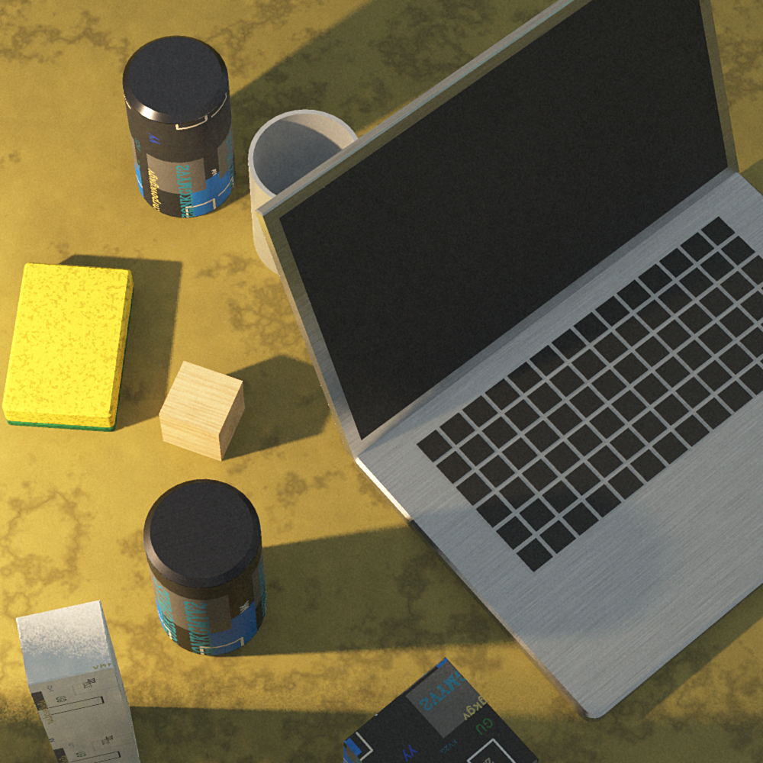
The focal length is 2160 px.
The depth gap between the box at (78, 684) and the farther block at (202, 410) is 21 cm.
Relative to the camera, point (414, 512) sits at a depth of 133 cm.
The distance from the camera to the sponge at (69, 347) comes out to 136 cm.
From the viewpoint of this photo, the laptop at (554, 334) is 139 cm away.
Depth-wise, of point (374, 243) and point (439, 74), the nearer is point (374, 243).
